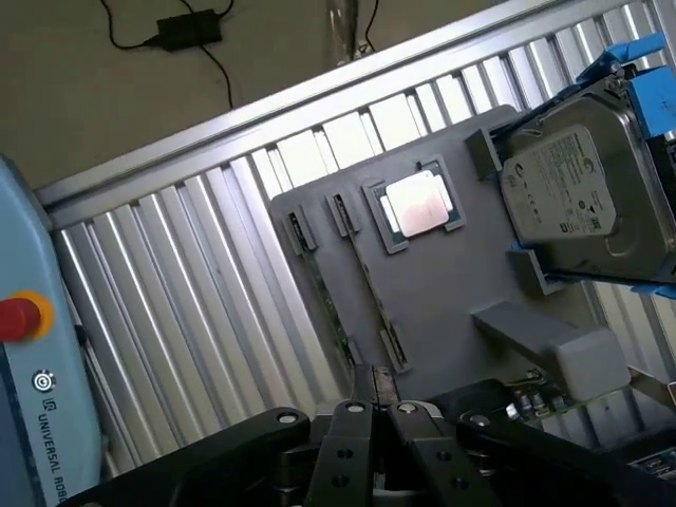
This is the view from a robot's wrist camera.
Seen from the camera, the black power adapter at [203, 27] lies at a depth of 114.5 cm.
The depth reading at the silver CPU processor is 22.3 cm.
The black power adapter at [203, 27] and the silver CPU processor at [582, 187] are 121.2 cm apart.
